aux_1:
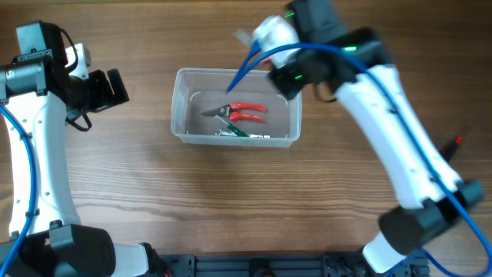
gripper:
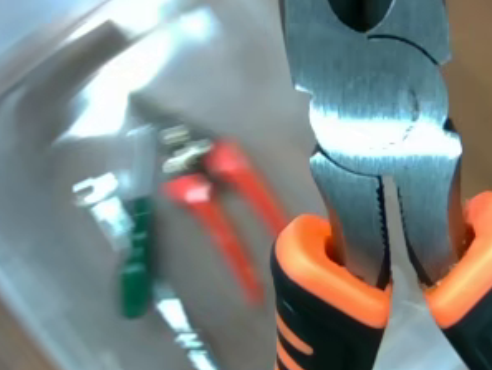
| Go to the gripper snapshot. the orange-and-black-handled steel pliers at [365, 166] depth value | 0.065 m |
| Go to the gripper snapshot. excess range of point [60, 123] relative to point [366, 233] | 0.300 m |
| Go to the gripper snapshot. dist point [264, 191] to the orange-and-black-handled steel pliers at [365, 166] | 0.288 m |
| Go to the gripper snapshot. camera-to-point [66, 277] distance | 0.352 m |
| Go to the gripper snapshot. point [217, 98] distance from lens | 0.363 m |
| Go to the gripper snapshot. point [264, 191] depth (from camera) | 0.353 m |
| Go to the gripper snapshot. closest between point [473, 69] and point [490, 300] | point [490, 300] |
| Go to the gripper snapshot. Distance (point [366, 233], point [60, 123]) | 0.331 m |
